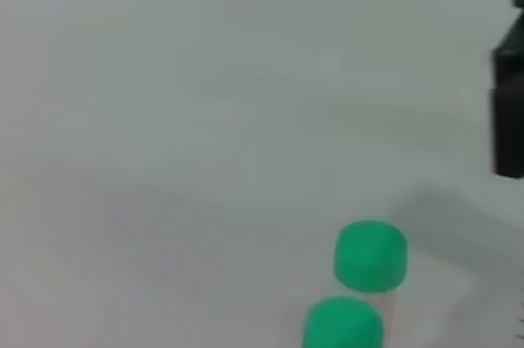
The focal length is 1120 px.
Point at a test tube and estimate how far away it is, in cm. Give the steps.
Pixel: (373, 247)
Edge pixels: (334, 263), (402, 282)
Apparent size = √((402 - 334)² + (282 - 263)²) = 71 px
True size ≈ 2.0 cm
Distance = focal length × true size / apparent size = 1120 × 2.0 / 71 = 31.5 cm
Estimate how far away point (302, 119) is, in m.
0.596
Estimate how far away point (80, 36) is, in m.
0.646
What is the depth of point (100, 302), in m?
0.461
